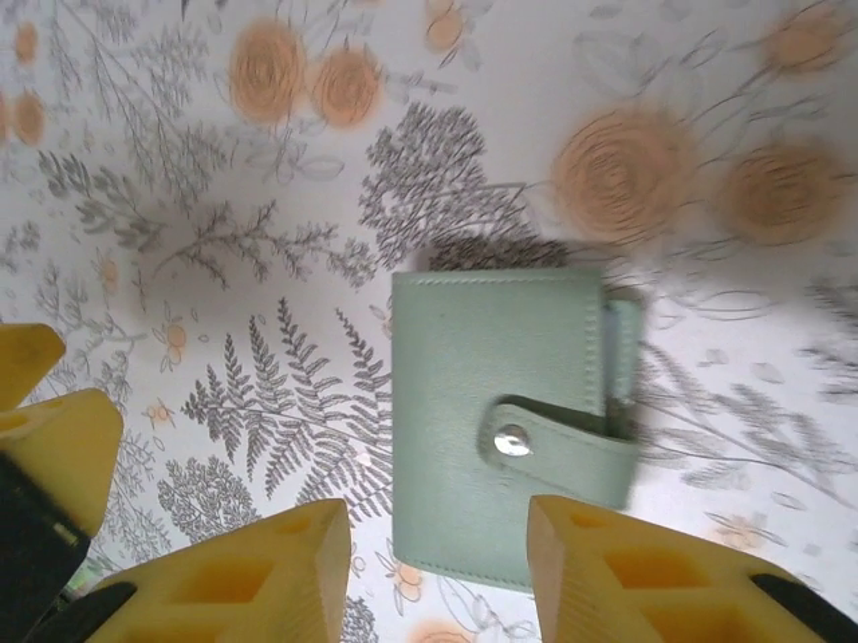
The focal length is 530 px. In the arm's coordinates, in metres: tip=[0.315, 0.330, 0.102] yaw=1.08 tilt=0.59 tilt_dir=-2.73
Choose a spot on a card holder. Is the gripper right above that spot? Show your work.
Card holder: pixel (514, 361)
Spot straight below the gripper: (546, 420)
Error right in the picture ≈ -0.011 m
Error up in the picture ≈ 0.017 m
Picture right, in the arm's axes = (cos(yaw), sin(yaw)) = (cos(1.08), sin(1.08)) = (0.471, 0.882)
Picture up, in the arm's axes = (-sin(yaw), cos(yaw)) = (-0.882, 0.471)
Move = error right × picture right + error up × picture up = -0.011 × (0.471, 0.882) + 0.017 × (-0.882, 0.471) = (-0.020, -0.002) m
Target = tip + move = (0.315, 0.330) + (-0.020, -0.002) = (0.295, 0.328) m
Distance to move = √((-0.020)² + (-0.002)²) = 0.02010 m
Lined up (within 0.02 m)? 0.02010 ≥ 0.02, so no
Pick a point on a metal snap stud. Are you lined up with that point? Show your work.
Metal snap stud: pixel (511, 438)
Spot straight below the gripper: (546, 420)
Error right in the picture ≈ -0.011 m
Error up in the picture ≈ -0.007 m
Picture right, in the arm's axes = (cos(yaw), sin(yaw)) = (cos(1.08), sin(1.08)) = (0.471, 0.882)
Picture up, in the arm's axes = (-sin(yaw), cos(yaw)) = (-0.882, 0.471)
Move = error right × picture right + error up × picture up = -0.011 × (0.471, 0.882) + (-0.007) × (-0.882, 0.471) = (0.001, -0.013) m
Target = tip + move = (0.315, 0.330) + (0.001, -0.013) = (0.316, 0.317) m
Distance to move = √(0.001² + (-0.013)²) = 0.013 m
Lined up (within 0.02 m)? 0.013 < 0.02, so yes
